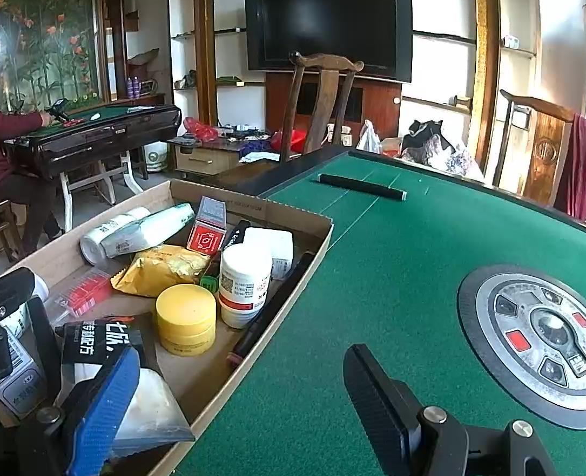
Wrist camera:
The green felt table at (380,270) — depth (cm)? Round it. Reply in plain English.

32 centimeters from the camera.

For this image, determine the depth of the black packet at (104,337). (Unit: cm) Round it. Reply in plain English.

That's 15 centimeters.

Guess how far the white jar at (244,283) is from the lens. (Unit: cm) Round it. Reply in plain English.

Maybe 21 centimeters.

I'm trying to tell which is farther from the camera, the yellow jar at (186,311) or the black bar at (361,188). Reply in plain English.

The black bar is more distant.

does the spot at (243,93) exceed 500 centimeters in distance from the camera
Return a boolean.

False

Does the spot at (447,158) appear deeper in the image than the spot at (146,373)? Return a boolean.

True

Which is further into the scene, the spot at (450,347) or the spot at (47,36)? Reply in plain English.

Probably the spot at (47,36).

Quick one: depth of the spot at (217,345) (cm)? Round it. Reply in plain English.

22 centimeters, roughly.

